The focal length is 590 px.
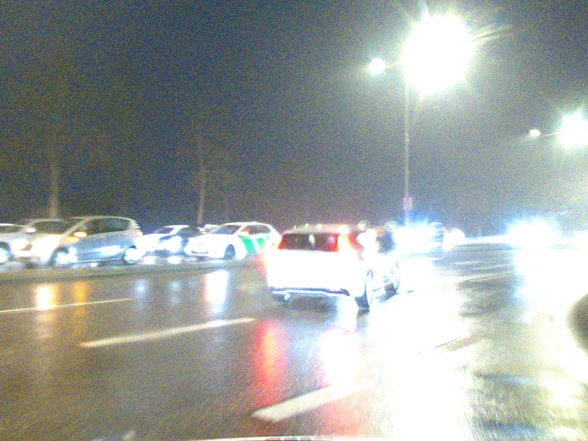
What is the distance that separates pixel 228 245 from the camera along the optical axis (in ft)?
73.0

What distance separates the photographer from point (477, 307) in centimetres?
1098

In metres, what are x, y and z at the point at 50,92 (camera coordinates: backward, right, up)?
(-31.93, -13.21, 6.65)

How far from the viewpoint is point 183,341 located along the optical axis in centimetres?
748

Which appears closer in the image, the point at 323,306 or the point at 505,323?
the point at 505,323

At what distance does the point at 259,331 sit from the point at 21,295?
233 inches

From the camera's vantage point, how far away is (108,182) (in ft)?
150

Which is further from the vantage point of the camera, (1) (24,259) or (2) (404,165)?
(2) (404,165)

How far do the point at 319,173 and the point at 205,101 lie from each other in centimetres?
2107

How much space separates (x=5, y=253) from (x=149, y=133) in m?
30.7

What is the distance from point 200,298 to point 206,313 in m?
1.85

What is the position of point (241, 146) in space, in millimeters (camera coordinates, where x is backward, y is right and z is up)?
(-52621, -4694, 6269)

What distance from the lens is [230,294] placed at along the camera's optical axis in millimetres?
12195

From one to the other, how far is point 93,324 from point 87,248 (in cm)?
1009

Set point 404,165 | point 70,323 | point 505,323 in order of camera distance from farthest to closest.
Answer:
1. point 404,165
2. point 505,323
3. point 70,323

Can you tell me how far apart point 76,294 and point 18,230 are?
9061mm

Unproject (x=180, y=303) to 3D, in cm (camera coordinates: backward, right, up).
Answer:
(-1074, -206, -144)

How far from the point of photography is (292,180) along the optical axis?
6322 centimetres

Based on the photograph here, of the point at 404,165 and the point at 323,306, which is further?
the point at 404,165

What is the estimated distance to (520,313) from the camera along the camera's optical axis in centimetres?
1035

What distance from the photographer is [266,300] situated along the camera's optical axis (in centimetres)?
1027

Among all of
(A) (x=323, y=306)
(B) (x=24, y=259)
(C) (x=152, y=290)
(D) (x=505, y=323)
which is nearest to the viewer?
(D) (x=505, y=323)

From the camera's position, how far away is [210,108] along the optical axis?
132ft
